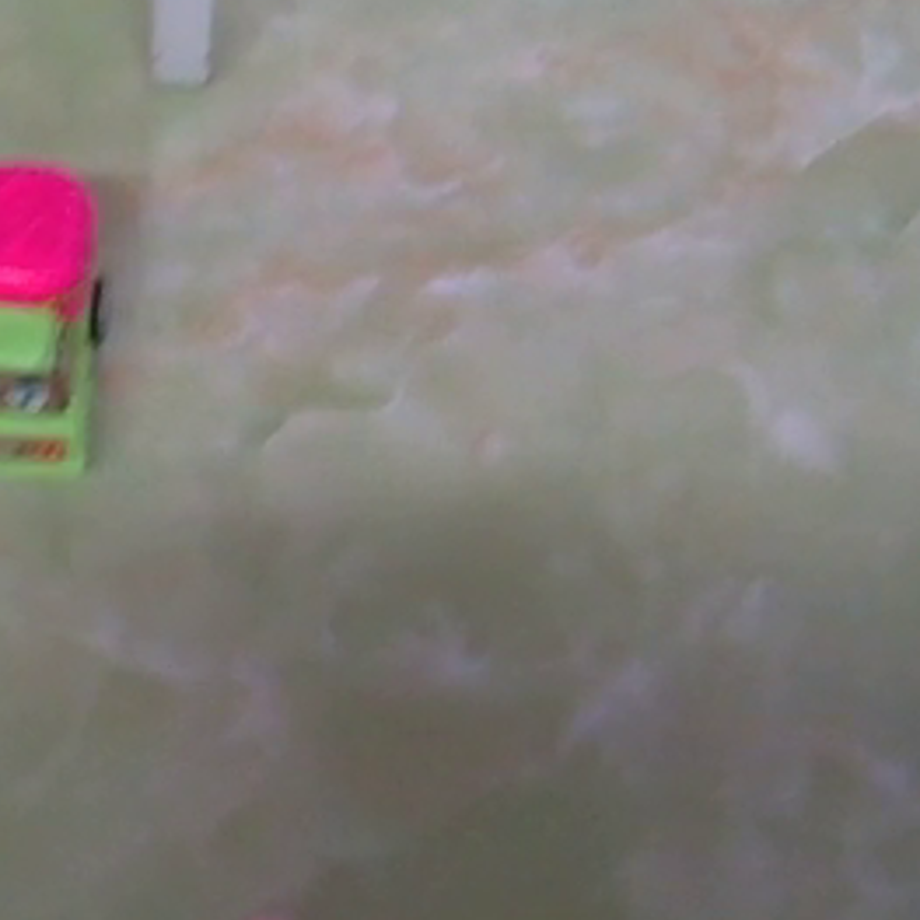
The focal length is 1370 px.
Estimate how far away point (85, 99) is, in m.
0.29
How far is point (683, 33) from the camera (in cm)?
32.7
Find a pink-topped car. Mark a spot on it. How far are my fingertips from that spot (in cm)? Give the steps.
Where the fingertips would meet: at (385, 885), depth ≈ 9.3 cm
Pink-topped car: at (19, 253), depth ≈ 23.3 cm
Forward = object depth − fingertip depth = 23.3 − 9.3 = 14.0 cm
Right of the fingertips ≈ -6.0 cm
Down from the fingertips ≈ -5.3 cm
Distance = √(forward² + right² + down²) = √(14.0² + (-6.0)² + (-5.3)²) = 16.1 cm
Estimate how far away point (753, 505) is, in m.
0.27
